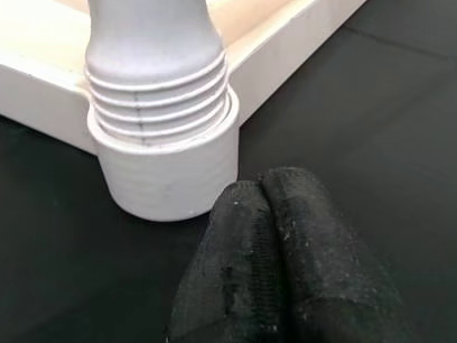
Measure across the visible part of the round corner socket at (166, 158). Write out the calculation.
True size ≈ 4.8 cm
Opposite edges: (102, 167), (238, 149)
Size in the image = √((238 - 102)² + (167 - 149)²) = 137 px
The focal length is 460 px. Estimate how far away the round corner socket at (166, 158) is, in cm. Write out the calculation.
Depth = focal length · true size / size in the image = 460 · 4.8 / 137 = 16.1 cm
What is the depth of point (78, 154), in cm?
20.3
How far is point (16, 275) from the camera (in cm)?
15.7
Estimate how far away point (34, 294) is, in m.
0.149
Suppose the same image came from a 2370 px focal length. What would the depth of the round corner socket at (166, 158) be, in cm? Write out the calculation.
Depth = focal length · true size / size in the image = 2370 · 4.8 / 137 = 83.0 cm
